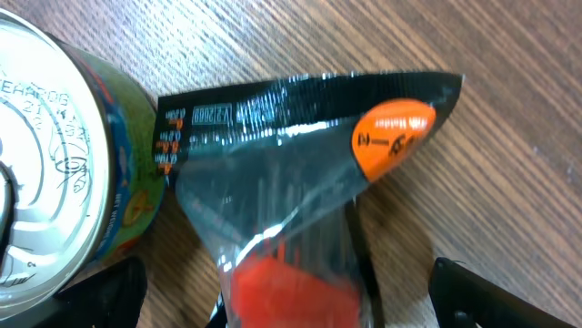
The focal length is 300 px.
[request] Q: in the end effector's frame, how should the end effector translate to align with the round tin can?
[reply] 4.7 centimetres to the left and 5.4 centimetres up to line up with the round tin can.
